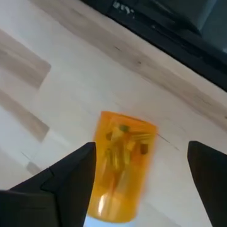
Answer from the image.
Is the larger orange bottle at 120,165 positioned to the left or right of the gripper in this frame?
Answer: Hmm, left.
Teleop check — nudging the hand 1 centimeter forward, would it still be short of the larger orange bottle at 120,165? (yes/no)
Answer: yes
